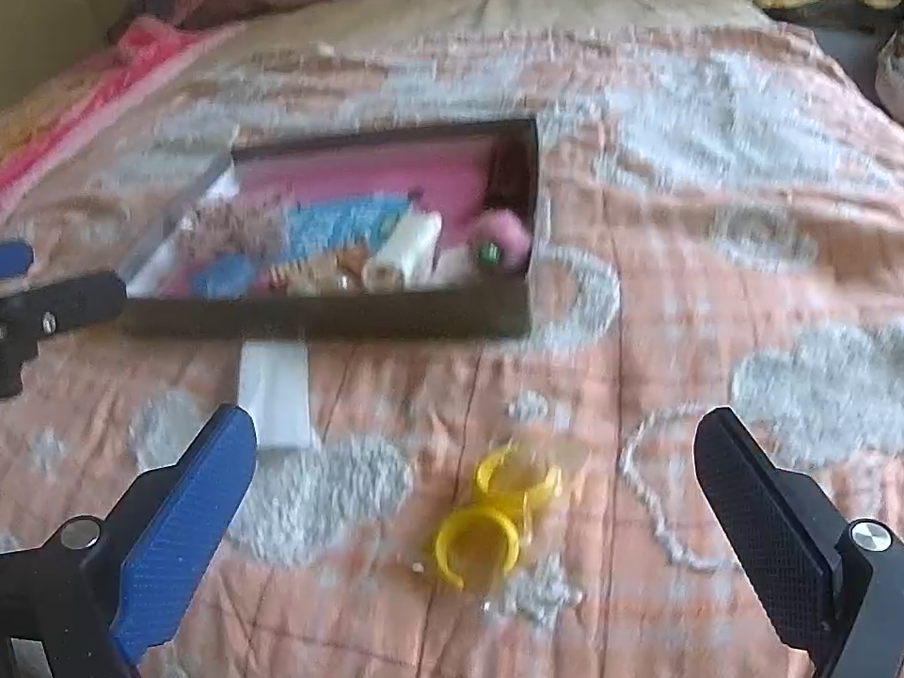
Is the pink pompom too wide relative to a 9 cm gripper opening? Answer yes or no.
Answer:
No.
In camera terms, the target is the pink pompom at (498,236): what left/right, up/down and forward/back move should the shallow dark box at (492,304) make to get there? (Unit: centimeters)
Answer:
0 cm right, then 4 cm up, then 1 cm forward.
